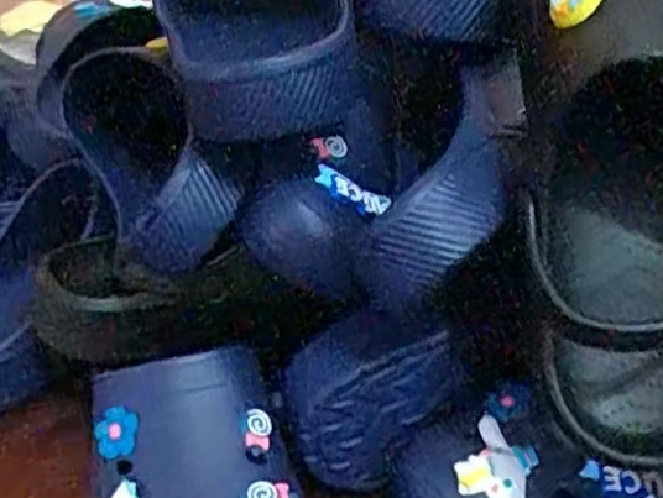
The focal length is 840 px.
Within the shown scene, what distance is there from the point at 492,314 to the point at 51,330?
265 millimetres

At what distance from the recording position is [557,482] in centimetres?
42.2

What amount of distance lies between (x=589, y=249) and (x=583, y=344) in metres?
0.042

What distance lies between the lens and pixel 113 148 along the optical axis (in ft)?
2.235

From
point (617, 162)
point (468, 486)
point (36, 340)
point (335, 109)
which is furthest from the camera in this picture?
point (36, 340)

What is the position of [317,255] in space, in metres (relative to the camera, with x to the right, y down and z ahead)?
(-0.008, 0.003, 0.480)

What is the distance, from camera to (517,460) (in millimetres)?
423

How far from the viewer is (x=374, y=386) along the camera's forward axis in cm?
45.4

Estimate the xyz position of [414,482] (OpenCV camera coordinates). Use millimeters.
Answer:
(44, 124, 459)

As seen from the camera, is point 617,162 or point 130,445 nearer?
point 617,162

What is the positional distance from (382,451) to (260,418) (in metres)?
0.073

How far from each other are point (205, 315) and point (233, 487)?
12.9 cm

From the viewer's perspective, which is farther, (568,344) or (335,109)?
(335,109)

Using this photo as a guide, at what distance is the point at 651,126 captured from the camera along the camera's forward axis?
1.165 ft

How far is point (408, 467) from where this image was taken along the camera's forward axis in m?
0.464

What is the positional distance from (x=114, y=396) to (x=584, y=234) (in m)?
0.254

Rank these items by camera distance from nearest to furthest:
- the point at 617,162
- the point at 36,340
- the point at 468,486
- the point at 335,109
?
1. the point at 617,162
2. the point at 468,486
3. the point at 335,109
4. the point at 36,340

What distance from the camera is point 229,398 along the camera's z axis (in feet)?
1.449

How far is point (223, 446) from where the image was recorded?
425 millimetres

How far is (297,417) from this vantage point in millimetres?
453

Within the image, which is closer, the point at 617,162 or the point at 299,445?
the point at 617,162

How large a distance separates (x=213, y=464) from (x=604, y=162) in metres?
0.233

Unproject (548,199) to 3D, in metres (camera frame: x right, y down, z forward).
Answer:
(0.094, -0.022, 0.366)
